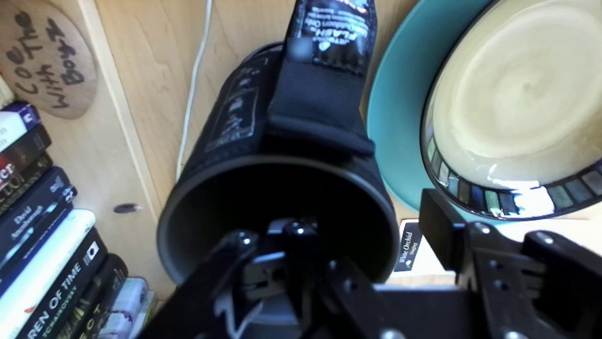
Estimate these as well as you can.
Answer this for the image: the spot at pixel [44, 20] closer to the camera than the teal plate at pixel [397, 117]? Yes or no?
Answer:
yes
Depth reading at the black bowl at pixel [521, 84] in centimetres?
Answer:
~28 centimetres
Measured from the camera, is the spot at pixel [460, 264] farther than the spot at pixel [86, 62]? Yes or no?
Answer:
no
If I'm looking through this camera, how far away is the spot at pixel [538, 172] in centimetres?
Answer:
~31 centimetres
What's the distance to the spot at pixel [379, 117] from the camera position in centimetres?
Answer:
~30 centimetres
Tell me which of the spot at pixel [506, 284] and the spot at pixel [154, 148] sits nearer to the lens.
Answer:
the spot at pixel [506, 284]
